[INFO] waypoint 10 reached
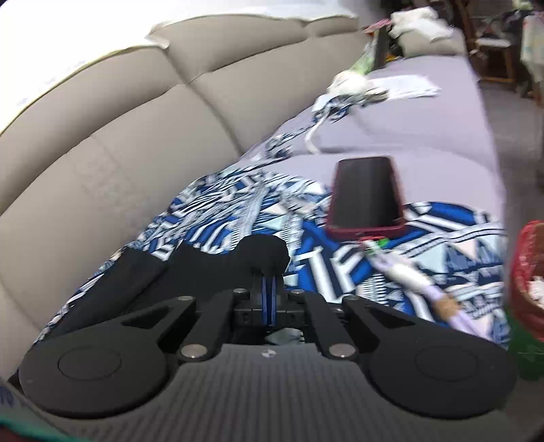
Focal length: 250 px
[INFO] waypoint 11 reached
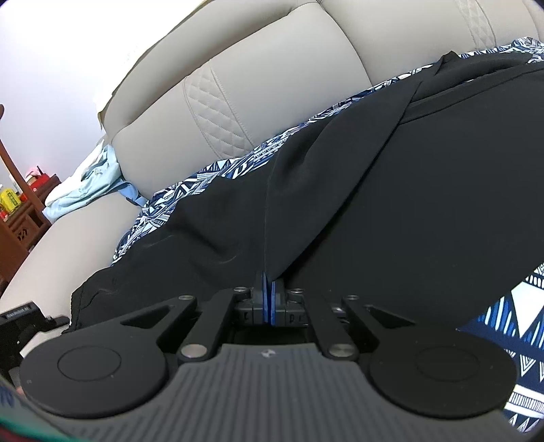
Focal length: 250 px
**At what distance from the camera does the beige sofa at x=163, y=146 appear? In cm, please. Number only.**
58.0

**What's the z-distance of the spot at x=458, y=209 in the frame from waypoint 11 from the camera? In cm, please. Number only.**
12.2

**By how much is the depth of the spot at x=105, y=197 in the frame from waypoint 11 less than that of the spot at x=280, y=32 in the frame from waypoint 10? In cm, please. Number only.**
18.3

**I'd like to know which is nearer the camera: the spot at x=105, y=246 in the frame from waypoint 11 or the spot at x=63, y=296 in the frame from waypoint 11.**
spot at x=63, y=296 in the frame from waypoint 11

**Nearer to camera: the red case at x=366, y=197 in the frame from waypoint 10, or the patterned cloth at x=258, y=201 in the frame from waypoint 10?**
red case

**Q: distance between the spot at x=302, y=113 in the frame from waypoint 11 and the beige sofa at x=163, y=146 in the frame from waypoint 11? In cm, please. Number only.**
34.7

